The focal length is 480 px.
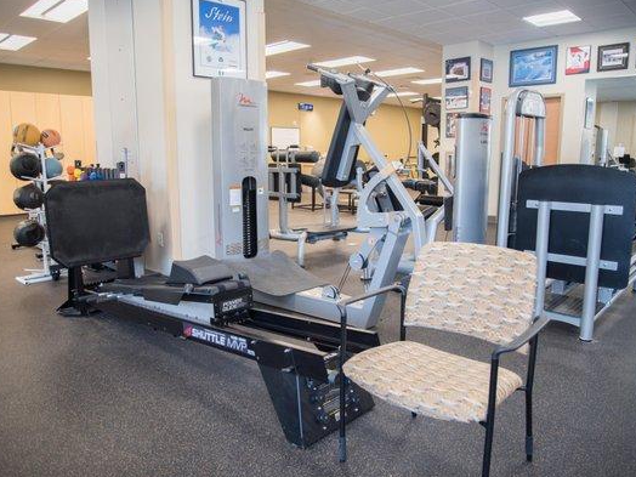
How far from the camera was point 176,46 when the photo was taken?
417 cm

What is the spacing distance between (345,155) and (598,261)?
1817mm

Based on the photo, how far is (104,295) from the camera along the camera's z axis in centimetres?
332

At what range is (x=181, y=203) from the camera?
437cm

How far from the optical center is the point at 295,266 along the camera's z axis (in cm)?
411

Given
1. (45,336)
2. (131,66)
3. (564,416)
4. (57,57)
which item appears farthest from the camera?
(57,57)

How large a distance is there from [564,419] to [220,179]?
2.97 m

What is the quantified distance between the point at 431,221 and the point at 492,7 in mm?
3618

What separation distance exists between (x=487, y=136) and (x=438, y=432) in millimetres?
3056

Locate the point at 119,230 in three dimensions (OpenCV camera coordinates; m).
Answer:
(-1.55, -0.07, 3.74)

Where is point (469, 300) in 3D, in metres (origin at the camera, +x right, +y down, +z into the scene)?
(0.61, 0.25, 1.95)

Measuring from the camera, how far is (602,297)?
3.81 m

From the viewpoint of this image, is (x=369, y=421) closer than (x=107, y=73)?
Yes

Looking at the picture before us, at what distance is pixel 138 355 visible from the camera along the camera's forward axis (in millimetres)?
3006

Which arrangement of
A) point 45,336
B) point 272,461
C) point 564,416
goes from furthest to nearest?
point 45,336 → point 564,416 → point 272,461

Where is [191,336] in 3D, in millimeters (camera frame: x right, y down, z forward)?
(-689, 533, 2608)

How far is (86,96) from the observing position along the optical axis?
10.2 meters

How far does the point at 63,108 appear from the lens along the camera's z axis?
9.49m

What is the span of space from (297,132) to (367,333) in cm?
1339

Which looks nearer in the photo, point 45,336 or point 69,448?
point 69,448

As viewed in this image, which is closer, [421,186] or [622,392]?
[622,392]

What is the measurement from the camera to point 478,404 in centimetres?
151

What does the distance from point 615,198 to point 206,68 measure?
3.42 meters
